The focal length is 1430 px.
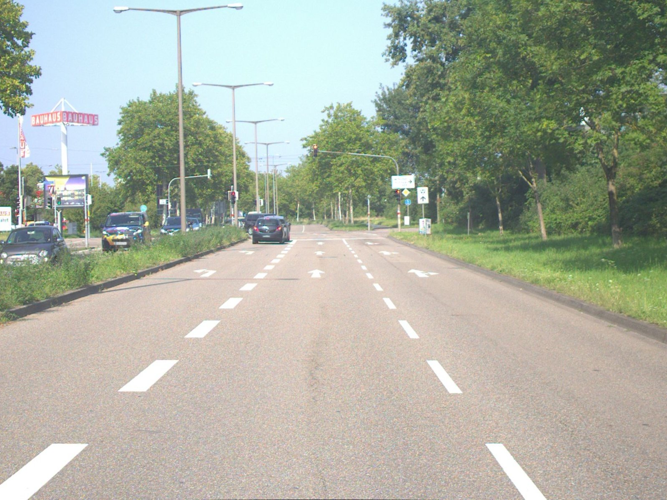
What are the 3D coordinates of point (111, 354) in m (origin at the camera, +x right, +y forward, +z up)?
(-2.59, 16.69, -1.21)

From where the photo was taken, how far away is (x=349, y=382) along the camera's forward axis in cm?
1405

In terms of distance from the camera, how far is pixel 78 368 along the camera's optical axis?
15095 millimetres

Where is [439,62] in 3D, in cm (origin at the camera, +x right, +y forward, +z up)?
(564, 7626, 993)

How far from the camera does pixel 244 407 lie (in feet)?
39.8

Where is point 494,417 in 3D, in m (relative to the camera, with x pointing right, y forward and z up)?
(1.29, 11.55, -1.34)

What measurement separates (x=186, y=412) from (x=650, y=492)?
15.1 ft

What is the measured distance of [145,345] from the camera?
17.8 metres

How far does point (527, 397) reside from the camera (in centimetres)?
1288

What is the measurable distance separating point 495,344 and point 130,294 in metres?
12.0

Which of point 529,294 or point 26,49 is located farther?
point 26,49

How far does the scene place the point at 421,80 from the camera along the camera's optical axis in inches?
3043

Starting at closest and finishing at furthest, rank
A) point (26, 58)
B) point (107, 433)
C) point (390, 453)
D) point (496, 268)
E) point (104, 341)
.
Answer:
point (390, 453) < point (107, 433) < point (104, 341) < point (496, 268) < point (26, 58)

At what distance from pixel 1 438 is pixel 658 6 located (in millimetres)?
18659

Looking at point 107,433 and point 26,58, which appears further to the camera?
point 26,58

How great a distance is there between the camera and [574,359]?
16318mm

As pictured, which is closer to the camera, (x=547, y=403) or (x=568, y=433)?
(x=568, y=433)

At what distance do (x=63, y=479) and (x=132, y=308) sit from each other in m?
16.0

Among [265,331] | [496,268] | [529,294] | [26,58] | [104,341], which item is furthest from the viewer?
[26,58]

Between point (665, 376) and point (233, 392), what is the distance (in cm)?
461

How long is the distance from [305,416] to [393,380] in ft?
9.30

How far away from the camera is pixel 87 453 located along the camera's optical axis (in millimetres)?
9558

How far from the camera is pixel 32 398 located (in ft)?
41.1
